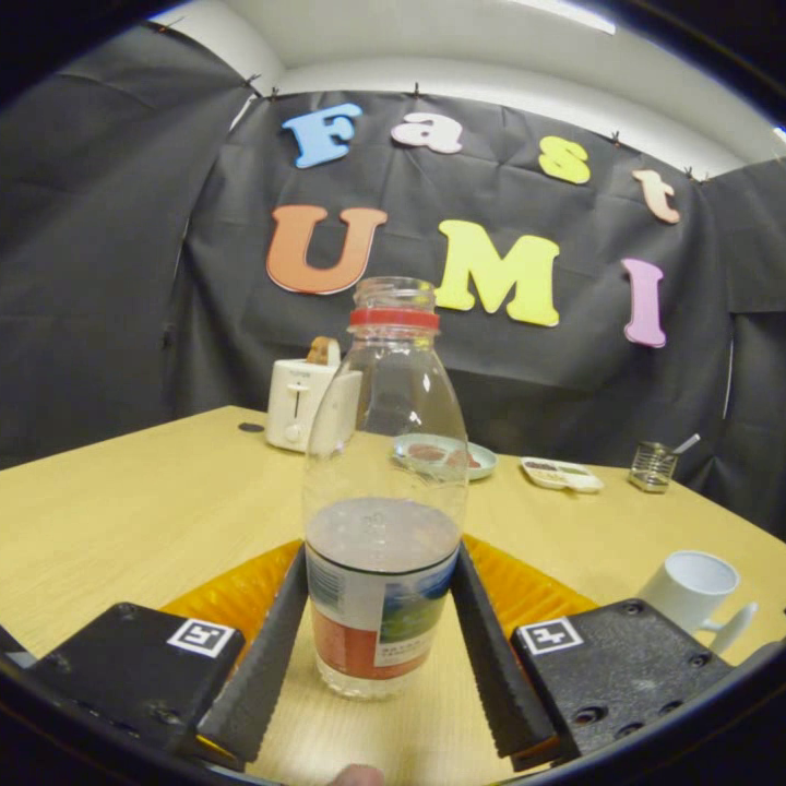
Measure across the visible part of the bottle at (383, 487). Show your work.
Real span ~ 5.1 cm
Opposite edges: (305, 482), (466, 494)
Span in the image = sqrt((466 - 305)**2 + (494 - 482)**2) = 161 px
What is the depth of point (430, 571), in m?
0.10
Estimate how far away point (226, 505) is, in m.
0.33
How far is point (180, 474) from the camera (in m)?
0.38
